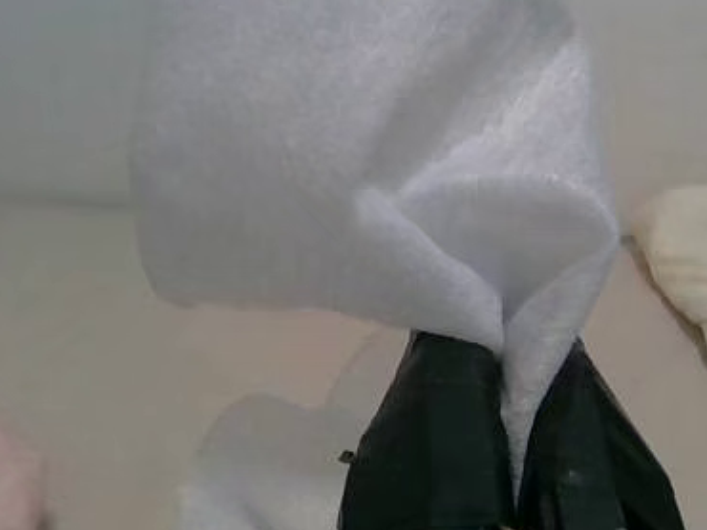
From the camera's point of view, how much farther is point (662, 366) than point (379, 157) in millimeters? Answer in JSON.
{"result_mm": 653}
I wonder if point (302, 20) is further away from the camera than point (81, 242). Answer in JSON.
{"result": false}
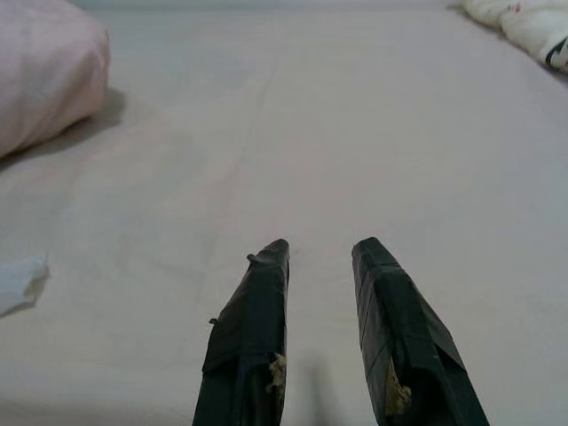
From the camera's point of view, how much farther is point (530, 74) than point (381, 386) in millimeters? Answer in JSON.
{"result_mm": 409}
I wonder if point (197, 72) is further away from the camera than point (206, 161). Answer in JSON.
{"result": true}
